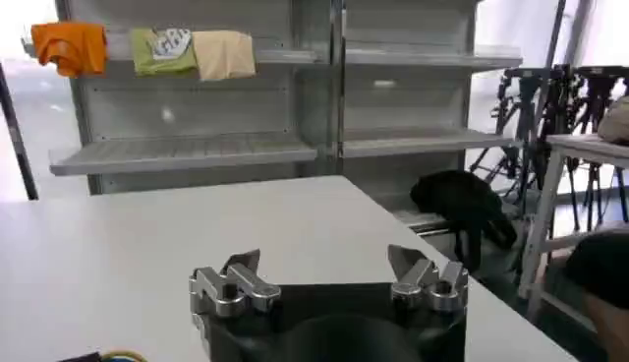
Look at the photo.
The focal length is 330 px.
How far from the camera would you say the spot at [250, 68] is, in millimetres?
1123
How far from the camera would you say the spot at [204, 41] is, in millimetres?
1068
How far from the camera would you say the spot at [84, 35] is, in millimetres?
971
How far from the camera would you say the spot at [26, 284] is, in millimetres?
358
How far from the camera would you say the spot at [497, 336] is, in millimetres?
288
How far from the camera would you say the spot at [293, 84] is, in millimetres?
1530
